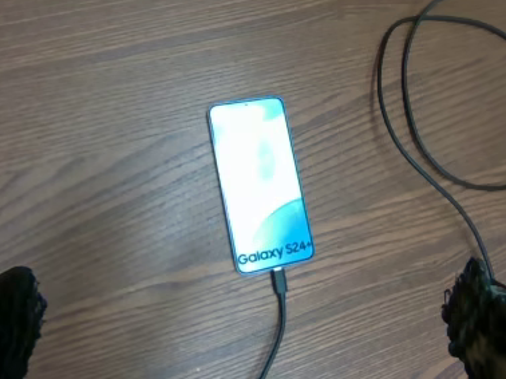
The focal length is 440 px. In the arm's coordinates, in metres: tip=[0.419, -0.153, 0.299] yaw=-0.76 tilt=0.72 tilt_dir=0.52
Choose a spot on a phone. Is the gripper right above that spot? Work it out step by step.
Phone: pixel (249, 130)
Spot straight below the gripper: (167, 252)
Gap right in the picture ≈ 0.070 m
Gap up in the picture ≈ 0.112 m
Picture right, in the arm's axes = (cos(yaw), sin(yaw)) = (cos(-0.76), sin(-0.76)) = (0.725, -0.689)
Picture up, in the arm's axes = (-sin(yaw), cos(yaw)) = (0.689, 0.725)
Move = gap right × picture right + gap up × picture up = 0.070 × (0.725, -0.689) + 0.112 × (0.689, 0.725) = (0.128, 0.033) m
Goal = tip + move = (0.419, -0.153) + (0.128, 0.033) = (0.547, -0.120) m
Length of the move = √(0.128² + 0.033²) = 0.132 m
Lined up (within 0.02 m)? 0.132 ≥ 0.02, so no
